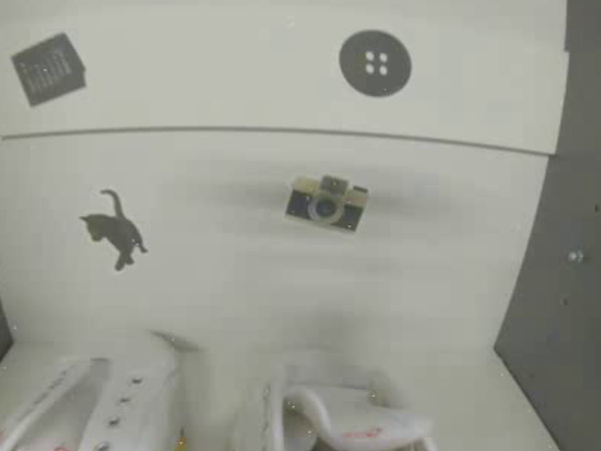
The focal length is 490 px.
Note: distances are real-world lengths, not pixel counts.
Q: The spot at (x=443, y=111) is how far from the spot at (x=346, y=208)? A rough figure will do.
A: 3 in
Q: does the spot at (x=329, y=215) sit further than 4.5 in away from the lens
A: Yes
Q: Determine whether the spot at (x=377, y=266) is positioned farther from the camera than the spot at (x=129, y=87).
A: Yes
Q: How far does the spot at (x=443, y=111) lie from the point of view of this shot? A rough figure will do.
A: 10 in
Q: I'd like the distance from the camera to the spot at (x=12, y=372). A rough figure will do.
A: 10 in
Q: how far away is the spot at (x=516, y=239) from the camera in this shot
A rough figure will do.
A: 12 in
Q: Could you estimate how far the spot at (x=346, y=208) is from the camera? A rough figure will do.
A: 11 in
